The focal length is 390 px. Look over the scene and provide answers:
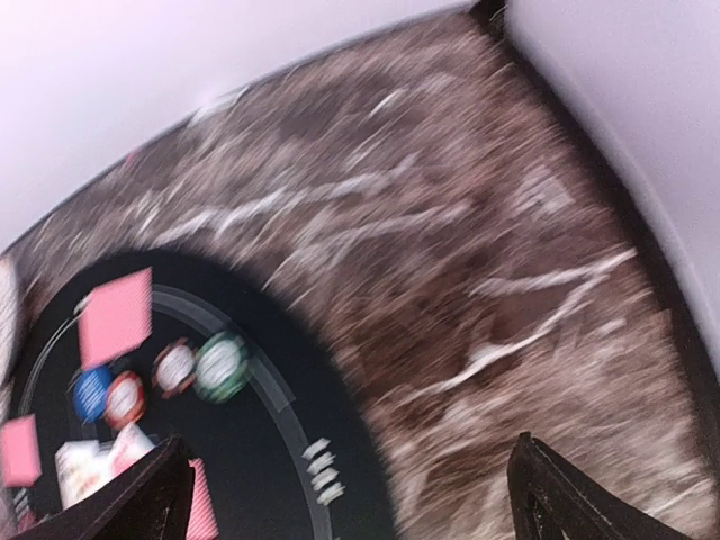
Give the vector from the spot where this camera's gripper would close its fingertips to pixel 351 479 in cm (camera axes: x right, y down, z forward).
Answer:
(0.1, 8.3, 13.0)

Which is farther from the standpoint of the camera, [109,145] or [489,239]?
[109,145]

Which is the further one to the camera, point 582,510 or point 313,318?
point 313,318

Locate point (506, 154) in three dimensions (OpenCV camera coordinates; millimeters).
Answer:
(123, -91, 276)

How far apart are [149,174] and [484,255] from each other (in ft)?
1.12

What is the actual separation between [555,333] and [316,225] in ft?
0.62

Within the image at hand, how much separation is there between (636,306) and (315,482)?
24.8 centimetres

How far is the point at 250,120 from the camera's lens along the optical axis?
0.35 meters

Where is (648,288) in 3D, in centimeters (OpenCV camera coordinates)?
(21.1, 1.3, 21.5)

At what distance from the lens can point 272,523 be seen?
223mm

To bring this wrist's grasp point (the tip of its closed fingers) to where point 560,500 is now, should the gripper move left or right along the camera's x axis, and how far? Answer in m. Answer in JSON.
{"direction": "right", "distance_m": 0.046}

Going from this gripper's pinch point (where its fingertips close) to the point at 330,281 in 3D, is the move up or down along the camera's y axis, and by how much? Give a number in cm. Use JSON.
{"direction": "up", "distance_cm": 4.4}

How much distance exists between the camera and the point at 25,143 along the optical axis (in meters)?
0.32

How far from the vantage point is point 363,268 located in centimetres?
27.3

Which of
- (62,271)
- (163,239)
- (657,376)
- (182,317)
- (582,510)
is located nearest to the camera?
(582,510)

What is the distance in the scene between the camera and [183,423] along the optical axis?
26.3 cm

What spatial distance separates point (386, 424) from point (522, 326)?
109 mm

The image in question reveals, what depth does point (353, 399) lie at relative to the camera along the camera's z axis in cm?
24.3

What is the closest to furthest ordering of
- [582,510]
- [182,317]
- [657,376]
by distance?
[582,510] < [657,376] < [182,317]

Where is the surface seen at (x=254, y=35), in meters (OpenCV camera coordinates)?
(-0.095, -0.236, 0.330)

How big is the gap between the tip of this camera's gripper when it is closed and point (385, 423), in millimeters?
149

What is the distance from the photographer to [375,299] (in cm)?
26.3

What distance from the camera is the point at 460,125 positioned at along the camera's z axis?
0.29 metres

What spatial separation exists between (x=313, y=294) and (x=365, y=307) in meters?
0.04

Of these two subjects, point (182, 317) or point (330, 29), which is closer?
point (182, 317)

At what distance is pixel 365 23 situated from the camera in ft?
1.15

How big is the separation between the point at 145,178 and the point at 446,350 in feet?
1.13
